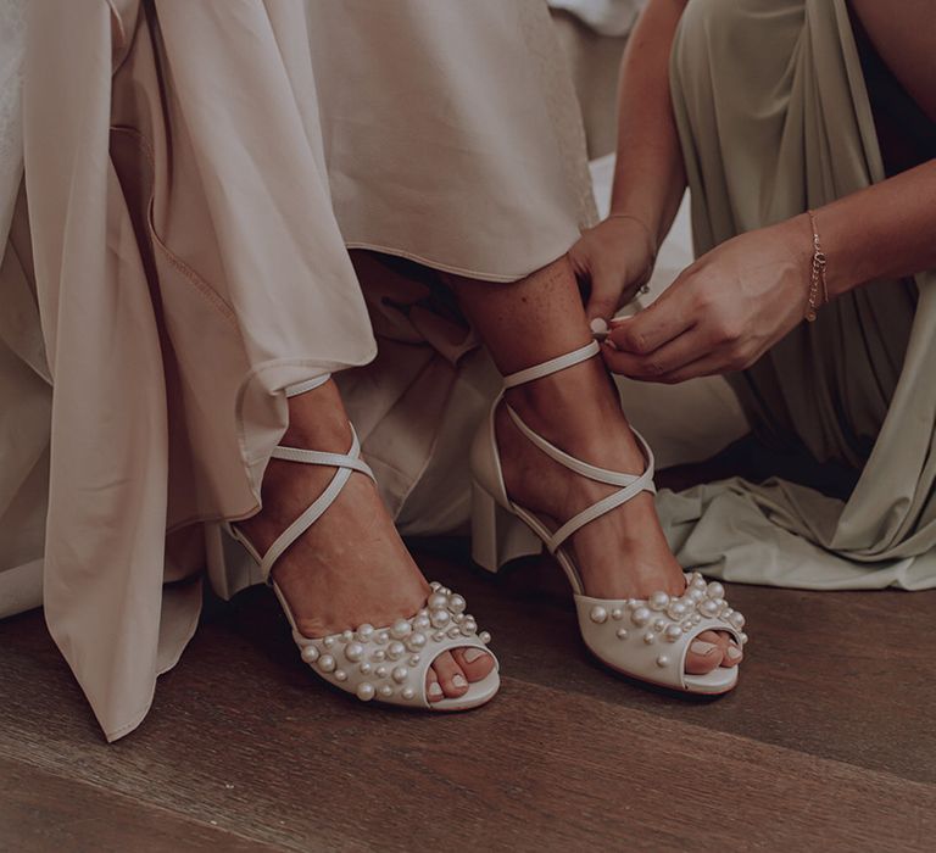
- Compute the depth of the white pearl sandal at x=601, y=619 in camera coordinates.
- ~998 mm
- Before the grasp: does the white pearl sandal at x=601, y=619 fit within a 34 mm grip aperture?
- nope
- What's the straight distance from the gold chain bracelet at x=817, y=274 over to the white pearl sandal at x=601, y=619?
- ~253 mm
